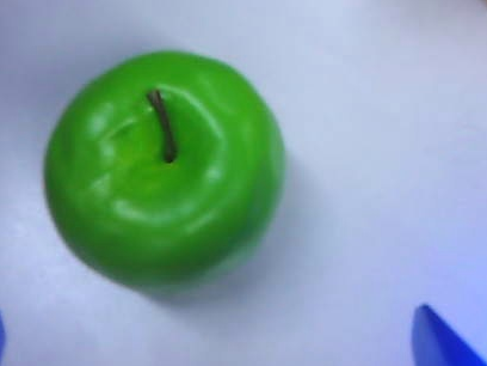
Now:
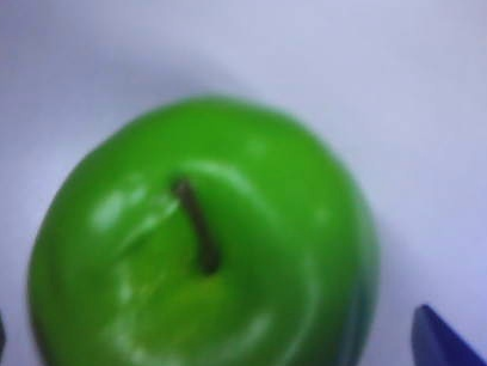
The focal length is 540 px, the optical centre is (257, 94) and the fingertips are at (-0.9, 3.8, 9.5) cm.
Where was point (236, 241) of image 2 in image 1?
[189, 136]
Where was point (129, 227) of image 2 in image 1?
[117, 121]
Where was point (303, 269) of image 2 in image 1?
[231, 157]
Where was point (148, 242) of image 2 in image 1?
[130, 131]
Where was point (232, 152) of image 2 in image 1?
[188, 81]
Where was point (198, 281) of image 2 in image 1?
[161, 164]
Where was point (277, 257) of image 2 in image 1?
[215, 149]
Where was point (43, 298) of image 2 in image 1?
[56, 165]
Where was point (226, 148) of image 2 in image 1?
[184, 79]
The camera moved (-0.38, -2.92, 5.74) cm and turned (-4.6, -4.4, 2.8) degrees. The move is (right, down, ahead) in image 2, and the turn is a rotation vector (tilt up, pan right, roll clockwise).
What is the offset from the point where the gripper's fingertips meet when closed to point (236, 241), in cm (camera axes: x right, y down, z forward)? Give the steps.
Match in image 1: (189, 136)
Lens distortion: small
Corrected for the turn = (189, 136) rotated by (4.6, 4.4, -2.8) degrees = (232, 95)
Disparity in y = 95 - 241 = -146 px
Pixels from centre = 95 - 94 = 1 px
Depth = (focal length * move down - pixels from centre * move ahead) / disparity = (540 * (-2.92) - 1 * 5.74) / (-146) = (-1576.8 - 5.74) / (-146) = -1582.54 / (-146) = 10.8 cm
Right of the camera = (x - centre x) * depth / focal length = (236 - 257) * 10.8 / 540 = -0.4 cm
Down from the camera = (y - centre y) * depth / focal length = (241 - 94) * 10.8 / 540 = 2.9 cm
Offset = (right, down, depth) - fingertips = (-0.4, 2.9, 10.8) - (-0.9, 3.8, 9.5) = (0.5, -0.9, 1.3) cm
Would the fingertips close on that exact spot? no
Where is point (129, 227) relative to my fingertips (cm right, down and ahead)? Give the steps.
Match in image 1: (117, 121)
Lens distortion: small
Corrected for the turn = (117, 121) rotated by (4.6, 4.4, -2.8) degrees = (161, 83)
Disparity in y = 83 - 227 = -144 px
Pixels from centre = 83 - 94 = -11 px
Depth = (focal length * move down - pixels from centre * move ahead) / disparity = (540 * (-2.92) - (-11) * 5.74) / (-144) = (-1576.8 - (-63.14)) / (-144) = -1513.66 / (-144) = 10.5 cm
Right of the camera = (x - centre x) * depth / focal length = (129 - 257) * 10.5 / 540 = -2.5 cm
Down from the camera = (y - centre y) * depth / focal length = (227 - 94) * 10.5 / 540 = 2.6 cm
Offset = (right, down, depth) - fingertips = (-2.5, 2.6, 10.5) - (-0.9, 3.8, 9.5) = (-1.6, -1.2, 1.0) cm
Would the fingertips close on that exact spot? no
